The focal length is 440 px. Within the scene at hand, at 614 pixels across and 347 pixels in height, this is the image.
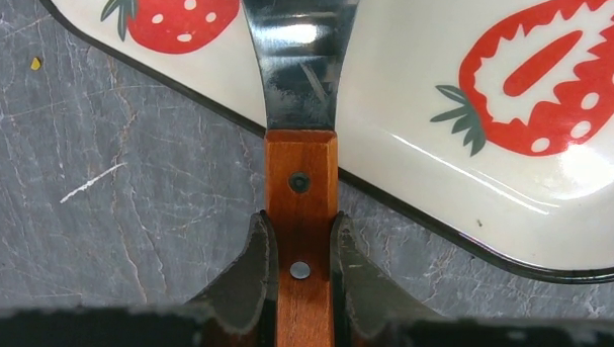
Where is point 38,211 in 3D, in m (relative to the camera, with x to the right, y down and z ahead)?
(-0.169, 0.024, 0.277)

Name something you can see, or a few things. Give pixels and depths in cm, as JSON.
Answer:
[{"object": "metal spatula", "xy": [299, 48], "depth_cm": 12.3}]

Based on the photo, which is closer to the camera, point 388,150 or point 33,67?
point 388,150

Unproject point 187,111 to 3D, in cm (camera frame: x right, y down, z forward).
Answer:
(-5.3, -2.8, 19.8)

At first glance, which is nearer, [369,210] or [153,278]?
[369,210]

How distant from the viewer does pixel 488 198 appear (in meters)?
0.153

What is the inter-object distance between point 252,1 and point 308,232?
6.5cm

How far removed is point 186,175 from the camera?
21.4cm

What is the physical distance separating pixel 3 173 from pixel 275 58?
237 mm

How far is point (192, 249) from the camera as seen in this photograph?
235 millimetres

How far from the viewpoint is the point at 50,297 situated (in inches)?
12.53

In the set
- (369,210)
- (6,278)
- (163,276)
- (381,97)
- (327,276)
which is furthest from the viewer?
(6,278)

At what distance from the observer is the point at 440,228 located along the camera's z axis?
153mm

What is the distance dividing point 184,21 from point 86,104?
0.083m

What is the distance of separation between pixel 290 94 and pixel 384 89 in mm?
41

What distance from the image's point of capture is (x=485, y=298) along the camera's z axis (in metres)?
0.178

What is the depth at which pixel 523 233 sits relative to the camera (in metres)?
0.148

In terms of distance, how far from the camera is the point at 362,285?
8.7 centimetres
